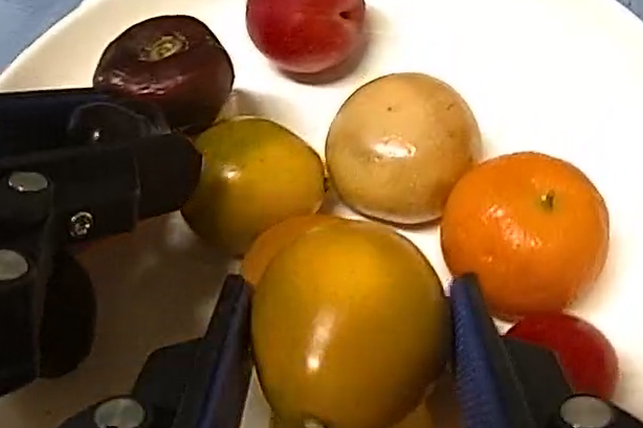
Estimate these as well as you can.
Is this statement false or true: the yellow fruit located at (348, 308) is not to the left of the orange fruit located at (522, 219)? False.
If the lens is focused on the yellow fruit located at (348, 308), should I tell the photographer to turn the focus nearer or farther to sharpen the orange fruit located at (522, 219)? Farther.
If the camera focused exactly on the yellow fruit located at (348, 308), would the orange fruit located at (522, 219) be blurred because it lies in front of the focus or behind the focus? Behind the focus.
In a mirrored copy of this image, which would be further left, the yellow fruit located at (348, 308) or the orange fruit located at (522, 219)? The orange fruit.
